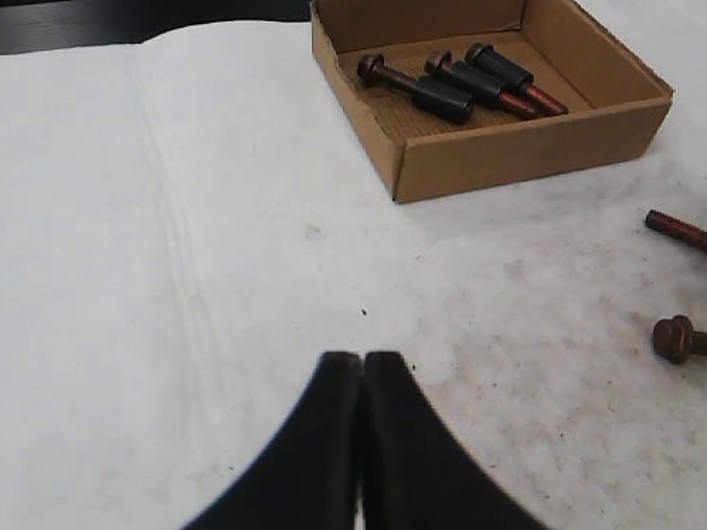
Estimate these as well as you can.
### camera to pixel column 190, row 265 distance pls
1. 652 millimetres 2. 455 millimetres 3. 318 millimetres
3.

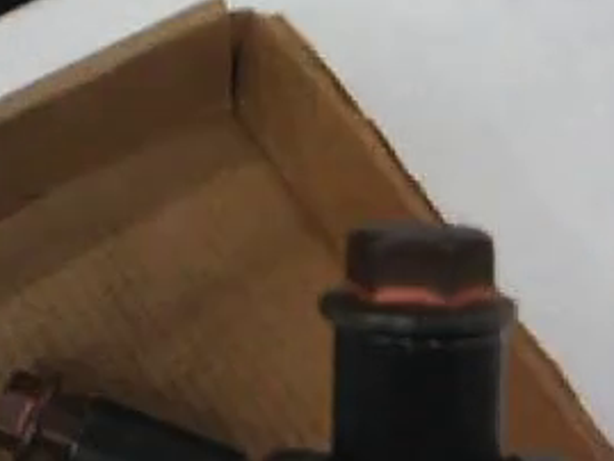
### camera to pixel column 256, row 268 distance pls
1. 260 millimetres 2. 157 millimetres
1.

